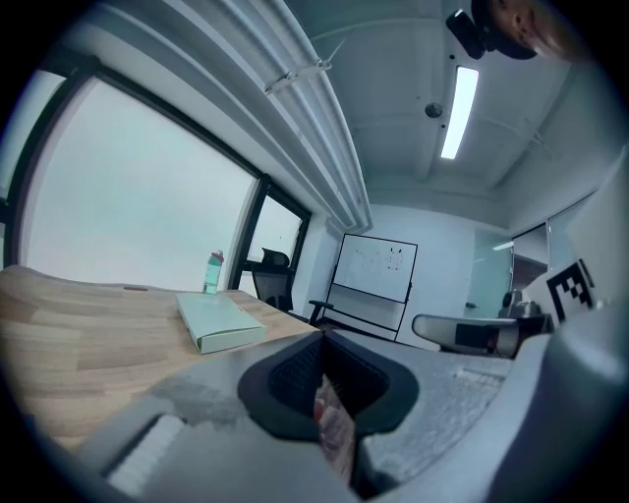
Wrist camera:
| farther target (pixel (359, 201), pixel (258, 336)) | Pixel (359, 201). |
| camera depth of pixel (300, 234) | 2.02 m. |
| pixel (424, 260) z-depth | 2.18 m. |
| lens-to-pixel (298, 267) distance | 2.01 m. |
